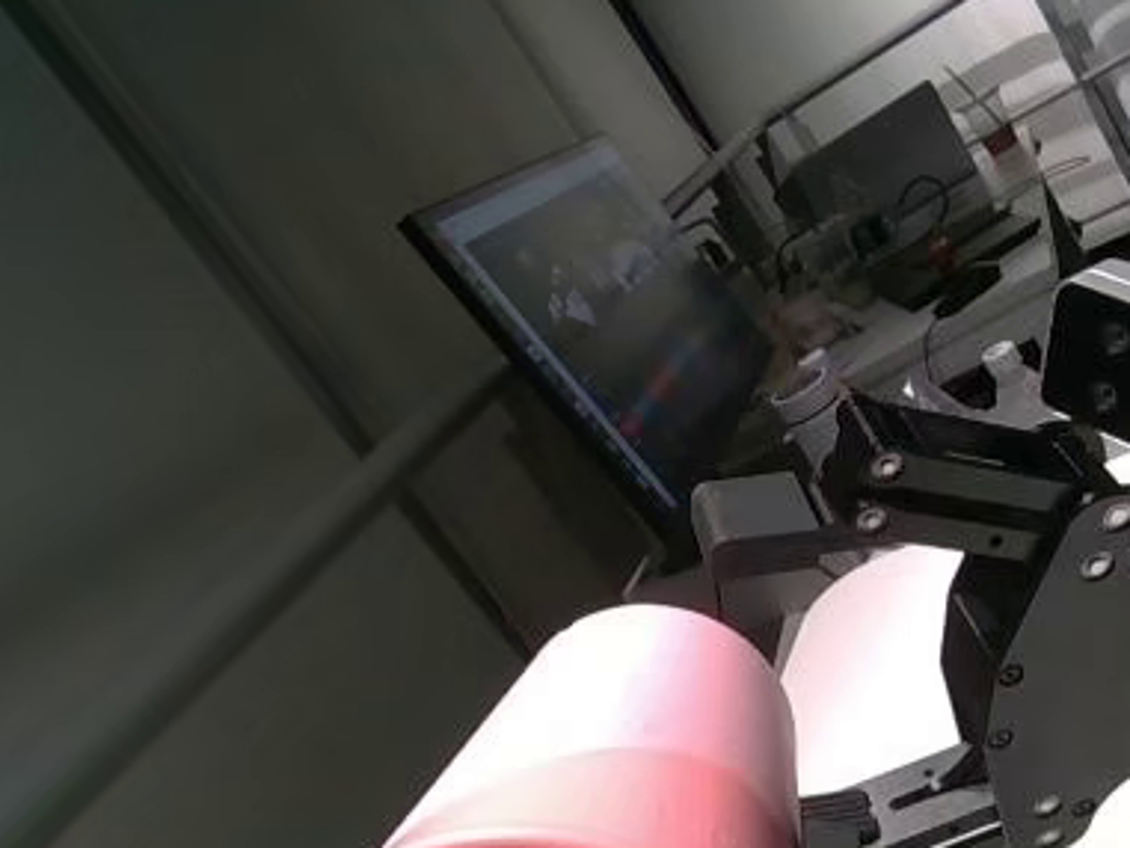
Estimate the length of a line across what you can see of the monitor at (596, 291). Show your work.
Actual size ≈ 35.8 cm
Edges: (498, 178), (725, 440)
Size in pixels = √((725 − 498)² + (440 − 178)²) = 347 px
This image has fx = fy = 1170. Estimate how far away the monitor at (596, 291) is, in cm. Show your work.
Distance = focal length × actual size ÷ size in pixels = 1170 × 35.8 ÷ 347 = 120.7 cm
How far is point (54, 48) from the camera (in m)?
1.21
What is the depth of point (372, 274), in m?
1.56
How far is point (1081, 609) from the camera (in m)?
0.20
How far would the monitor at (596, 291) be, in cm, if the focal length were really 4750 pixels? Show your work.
Distance = focal length × actual size ÷ size in pixels = 4750 × 35.8 ÷ 347 = 490.1 cm
